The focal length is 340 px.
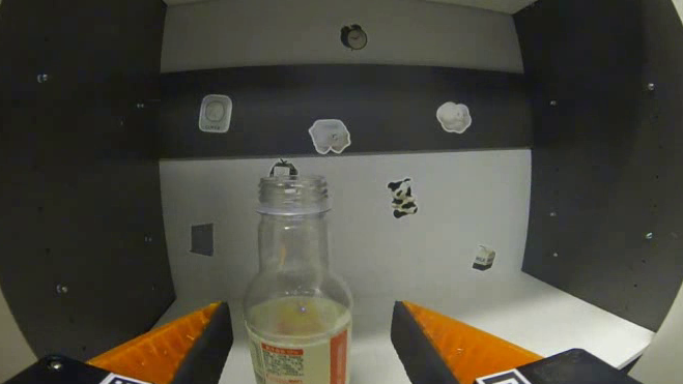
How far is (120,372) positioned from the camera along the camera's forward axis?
0.079m

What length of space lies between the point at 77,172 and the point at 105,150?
0.162 ft

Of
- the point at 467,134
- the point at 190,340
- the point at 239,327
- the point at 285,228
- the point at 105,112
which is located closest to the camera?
the point at 190,340

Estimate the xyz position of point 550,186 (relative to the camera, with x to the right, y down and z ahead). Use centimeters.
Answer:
(28.1, 0.0, 38.0)

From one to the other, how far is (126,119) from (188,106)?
96 mm

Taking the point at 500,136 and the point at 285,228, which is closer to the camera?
the point at 285,228

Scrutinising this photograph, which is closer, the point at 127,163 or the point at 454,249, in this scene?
the point at 127,163

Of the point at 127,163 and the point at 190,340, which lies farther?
the point at 127,163

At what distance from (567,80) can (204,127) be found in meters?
0.451

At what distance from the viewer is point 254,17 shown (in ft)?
1.130

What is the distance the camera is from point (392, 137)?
385 millimetres

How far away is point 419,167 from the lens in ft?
1.296

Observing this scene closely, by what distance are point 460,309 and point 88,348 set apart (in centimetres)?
38.7

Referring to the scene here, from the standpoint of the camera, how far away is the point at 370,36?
1.197ft

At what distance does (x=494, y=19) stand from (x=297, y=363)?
50.9 centimetres

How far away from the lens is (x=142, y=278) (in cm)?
29.0

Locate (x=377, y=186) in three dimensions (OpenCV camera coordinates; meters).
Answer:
(0.043, -0.006, 0.393)

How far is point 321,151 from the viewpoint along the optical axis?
37.8 centimetres

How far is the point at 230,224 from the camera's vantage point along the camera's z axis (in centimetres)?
37.7

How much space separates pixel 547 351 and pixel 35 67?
0.491m

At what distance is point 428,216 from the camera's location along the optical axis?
16.01 inches

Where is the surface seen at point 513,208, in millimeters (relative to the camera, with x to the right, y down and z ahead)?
(242, 31, 422)

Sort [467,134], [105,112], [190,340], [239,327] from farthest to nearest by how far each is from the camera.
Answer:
1. [467,134]
2. [239,327]
3. [105,112]
4. [190,340]
